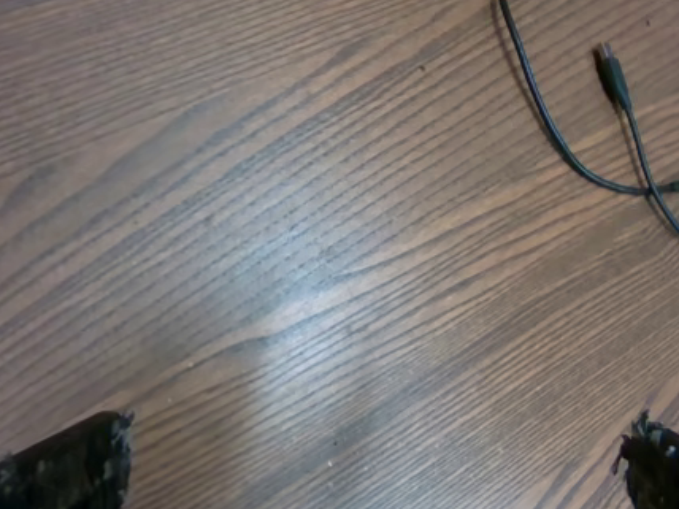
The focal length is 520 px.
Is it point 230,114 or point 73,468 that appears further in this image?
point 230,114

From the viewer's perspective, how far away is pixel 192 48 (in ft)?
0.970

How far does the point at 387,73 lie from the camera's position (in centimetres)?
31.5

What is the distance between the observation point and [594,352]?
30.5 centimetres

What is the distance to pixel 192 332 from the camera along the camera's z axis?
267 millimetres

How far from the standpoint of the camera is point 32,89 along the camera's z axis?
276 millimetres

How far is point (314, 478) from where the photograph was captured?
264mm

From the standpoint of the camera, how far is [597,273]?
0.316m

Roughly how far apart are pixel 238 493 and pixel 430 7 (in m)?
0.307

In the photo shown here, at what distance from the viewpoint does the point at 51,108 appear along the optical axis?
276 millimetres

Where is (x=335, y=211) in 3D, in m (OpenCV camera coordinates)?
(-0.002, -0.024, 0.292)

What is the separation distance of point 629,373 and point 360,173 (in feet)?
0.684

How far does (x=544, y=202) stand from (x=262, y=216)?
0.176 m

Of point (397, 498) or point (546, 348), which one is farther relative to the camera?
point (546, 348)

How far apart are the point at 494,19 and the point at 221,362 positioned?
0.905 feet

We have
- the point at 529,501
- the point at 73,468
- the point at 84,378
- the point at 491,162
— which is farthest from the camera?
the point at 491,162

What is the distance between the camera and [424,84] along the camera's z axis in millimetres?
318

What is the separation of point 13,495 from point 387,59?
29.9 centimetres

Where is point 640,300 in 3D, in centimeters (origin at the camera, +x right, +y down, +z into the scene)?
(19.6, 3.0, 31.8)

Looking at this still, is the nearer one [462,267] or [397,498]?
[397,498]

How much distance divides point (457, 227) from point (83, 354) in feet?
0.685

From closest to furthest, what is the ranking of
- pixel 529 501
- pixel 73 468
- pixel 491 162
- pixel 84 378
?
pixel 73 468 → pixel 84 378 → pixel 529 501 → pixel 491 162

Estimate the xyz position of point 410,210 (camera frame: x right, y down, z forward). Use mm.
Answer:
(42, -26, 301)
